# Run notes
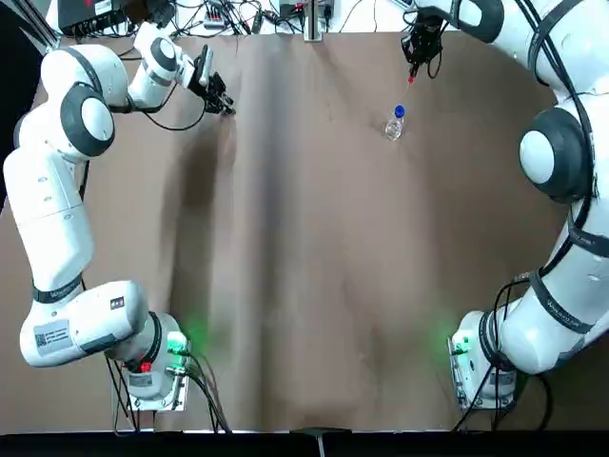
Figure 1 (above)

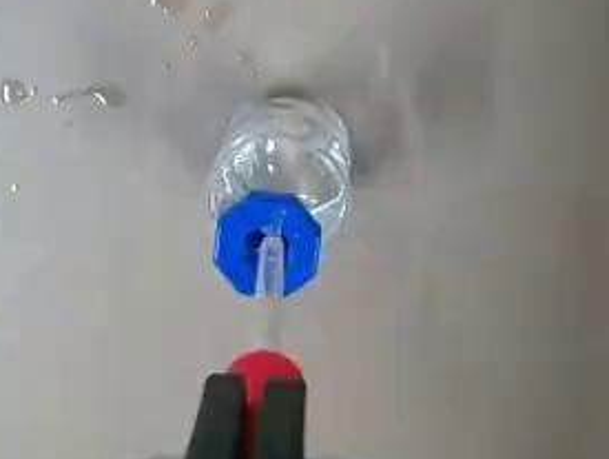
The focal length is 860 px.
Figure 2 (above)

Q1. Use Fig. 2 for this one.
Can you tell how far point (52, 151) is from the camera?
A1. About 39 centimeters.

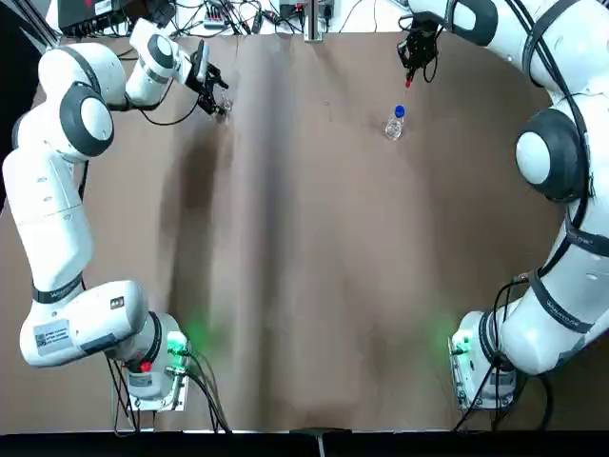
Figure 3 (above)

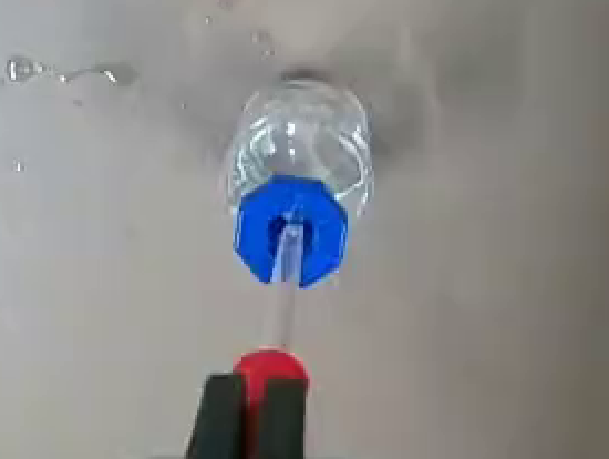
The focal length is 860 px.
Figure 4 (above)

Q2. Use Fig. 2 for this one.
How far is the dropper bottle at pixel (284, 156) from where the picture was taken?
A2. About 31 centimeters.

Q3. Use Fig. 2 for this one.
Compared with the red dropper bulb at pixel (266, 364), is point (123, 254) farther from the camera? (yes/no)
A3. Yes.

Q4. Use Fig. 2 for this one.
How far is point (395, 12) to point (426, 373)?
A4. About 17 centimeters.

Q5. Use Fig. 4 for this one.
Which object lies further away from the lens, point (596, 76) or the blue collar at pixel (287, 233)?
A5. Point (596, 76).

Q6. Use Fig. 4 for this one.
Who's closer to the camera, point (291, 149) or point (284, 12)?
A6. Point (291, 149).

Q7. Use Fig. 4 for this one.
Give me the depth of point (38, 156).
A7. About 38 centimeters.

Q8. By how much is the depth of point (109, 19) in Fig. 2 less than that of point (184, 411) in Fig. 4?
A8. 6 centimeters.

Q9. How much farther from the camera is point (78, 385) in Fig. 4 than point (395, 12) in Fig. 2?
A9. 7 centimeters.

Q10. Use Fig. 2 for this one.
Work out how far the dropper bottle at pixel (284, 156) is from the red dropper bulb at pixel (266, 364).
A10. About 16 centimeters.

